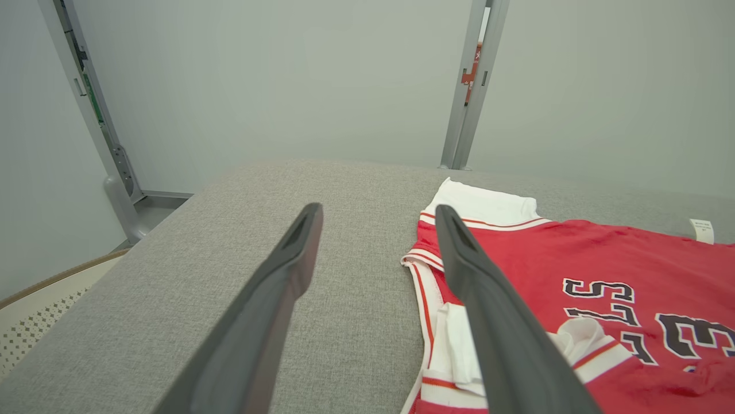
estimated depth of point (x=95, y=164) - 60.5 centimeters
estimated depth of point (x=56, y=220) - 52.6 centimeters
estimated depth of point (x=251, y=39) - 67.9 centimeters
estimated depth of point (x=111, y=76) - 73.2 centimeters
estimated depth of point (x=514, y=246) - 29.5 centimeters
estimated depth of point (x=181, y=152) - 84.2 centimeters
point (x=433, y=338) depth value - 20.7 centimeters
